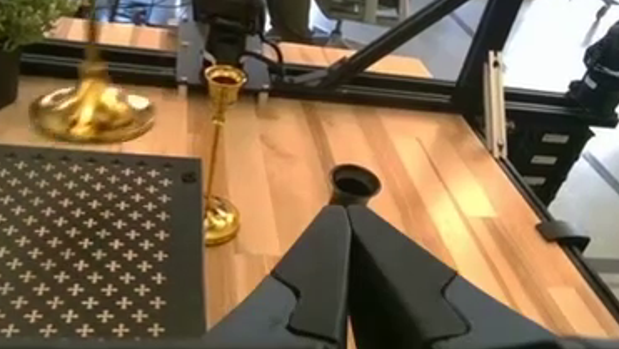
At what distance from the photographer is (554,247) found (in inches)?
24.78

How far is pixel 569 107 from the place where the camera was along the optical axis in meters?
0.915

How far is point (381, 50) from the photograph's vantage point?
774mm

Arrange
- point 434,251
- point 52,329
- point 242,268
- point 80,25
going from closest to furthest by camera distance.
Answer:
1. point 52,329
2. point 242,268
3. point 434,251
4. point 80,25

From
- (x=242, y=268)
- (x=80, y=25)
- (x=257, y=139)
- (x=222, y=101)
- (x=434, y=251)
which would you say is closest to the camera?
(x=222, y=101)

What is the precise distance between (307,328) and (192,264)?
0.868ft

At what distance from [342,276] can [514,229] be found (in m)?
0.616

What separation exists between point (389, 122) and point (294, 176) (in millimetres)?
218

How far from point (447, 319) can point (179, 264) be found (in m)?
0.269

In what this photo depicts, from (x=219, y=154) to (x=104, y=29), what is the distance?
1.188 ft

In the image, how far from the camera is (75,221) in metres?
0.323

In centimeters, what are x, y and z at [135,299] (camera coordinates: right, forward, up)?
(-9.2, 28.9, -6.6)

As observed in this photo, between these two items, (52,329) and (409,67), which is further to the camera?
(409,67)

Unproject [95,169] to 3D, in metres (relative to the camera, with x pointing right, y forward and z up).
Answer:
(-0.145, 0.364, 0.004)

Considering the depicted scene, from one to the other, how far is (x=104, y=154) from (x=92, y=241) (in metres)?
0.084

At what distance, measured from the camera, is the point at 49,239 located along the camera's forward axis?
0.309 meters

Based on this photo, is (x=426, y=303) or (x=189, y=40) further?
(x=189, y=40)

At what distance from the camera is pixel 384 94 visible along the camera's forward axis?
0.827m

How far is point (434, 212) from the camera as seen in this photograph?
2.099ft

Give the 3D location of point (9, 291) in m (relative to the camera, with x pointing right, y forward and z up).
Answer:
(-0.154, 0.277, -0.060)

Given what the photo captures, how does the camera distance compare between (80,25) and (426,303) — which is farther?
(80,25)

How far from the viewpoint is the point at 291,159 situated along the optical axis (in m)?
0.666

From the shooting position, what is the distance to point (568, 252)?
24.74 inches
